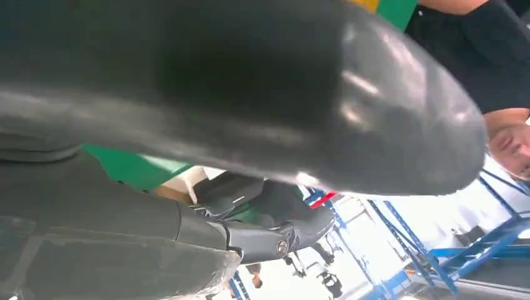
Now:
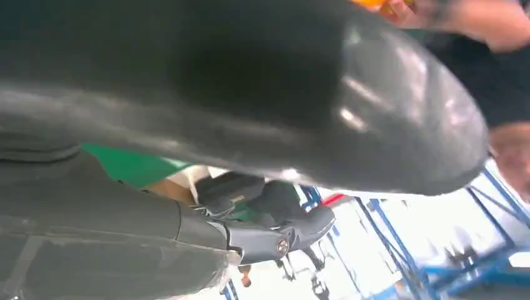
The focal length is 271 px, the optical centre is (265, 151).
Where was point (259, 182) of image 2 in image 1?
[258, 181]
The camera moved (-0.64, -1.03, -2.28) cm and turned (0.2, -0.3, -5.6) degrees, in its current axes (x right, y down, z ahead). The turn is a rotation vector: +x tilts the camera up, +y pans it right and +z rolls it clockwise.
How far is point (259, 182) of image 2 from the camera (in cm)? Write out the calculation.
Same point in image 1: (258, 181)
Lens distortion: small
Without the rotation = (258, 181) rotated by (-0.2, 0.3, 5.6) degrees = (256, 181)
Disparity in x = 256 - 259 = -3 px, too small to triangulate
Depth by eye ≈ 105.0 cm
